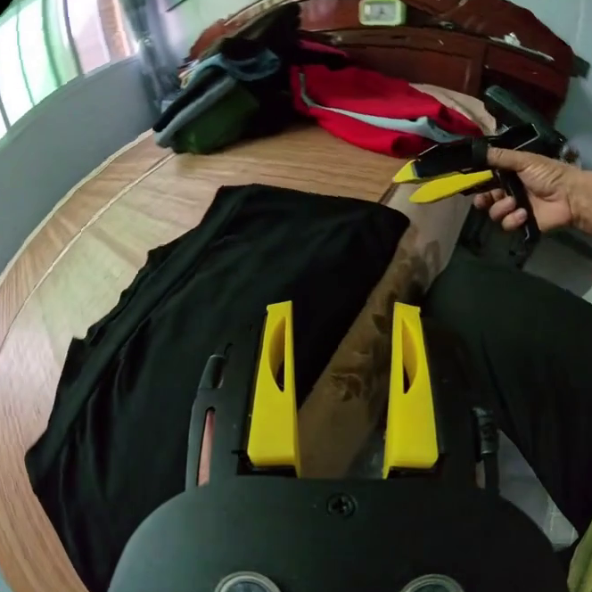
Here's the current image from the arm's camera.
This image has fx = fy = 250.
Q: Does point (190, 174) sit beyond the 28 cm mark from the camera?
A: Yes.
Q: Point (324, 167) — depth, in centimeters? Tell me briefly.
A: About 53.3 cm.
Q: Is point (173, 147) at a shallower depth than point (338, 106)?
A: No.
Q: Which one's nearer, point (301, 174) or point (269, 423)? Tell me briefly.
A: Point (269, 423), I think.
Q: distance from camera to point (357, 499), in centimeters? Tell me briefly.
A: 4.3 cm.
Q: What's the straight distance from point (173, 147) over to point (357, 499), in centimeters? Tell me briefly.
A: Around 103.0 cm, point to point.
